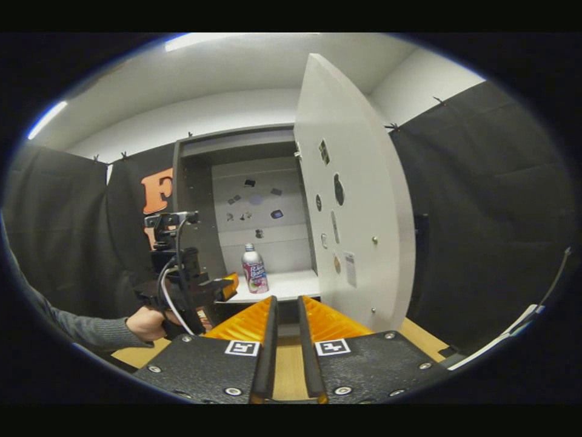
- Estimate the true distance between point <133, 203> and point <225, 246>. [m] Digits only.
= 0.763
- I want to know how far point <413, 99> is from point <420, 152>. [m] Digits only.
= 1.013
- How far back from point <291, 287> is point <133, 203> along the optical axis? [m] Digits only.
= 0.294
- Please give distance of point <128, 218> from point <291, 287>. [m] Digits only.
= 1.170
